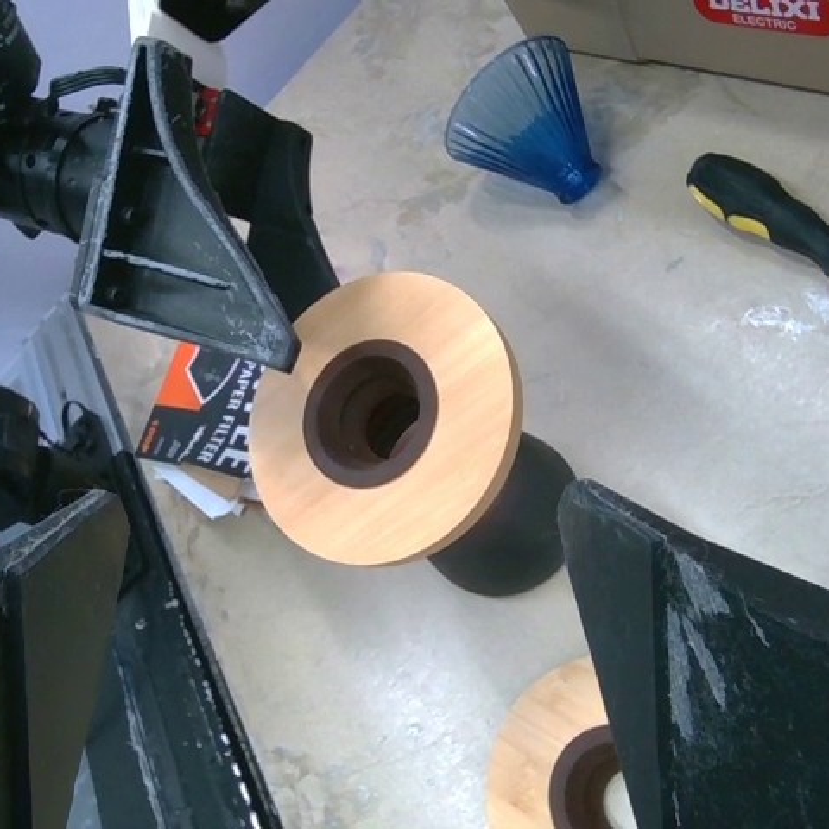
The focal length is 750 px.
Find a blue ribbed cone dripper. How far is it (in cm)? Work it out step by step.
Position in the image: (517, 121)
Endpoints: (448, 148), (581, 112)
Size in pixels = sqrt((581 - 448)^2 + (148 - 112)^2) = 138 px
Real size ≈ 8.4 cm
Distance from the camera = focal length * real size / size in pixels = 750 * 8.4 / 138 = 45.7 cm
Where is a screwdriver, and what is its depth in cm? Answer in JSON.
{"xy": [740, 194], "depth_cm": 38.2}
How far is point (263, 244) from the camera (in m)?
0.35
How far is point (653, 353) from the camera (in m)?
0.40
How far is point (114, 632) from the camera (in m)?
0.55
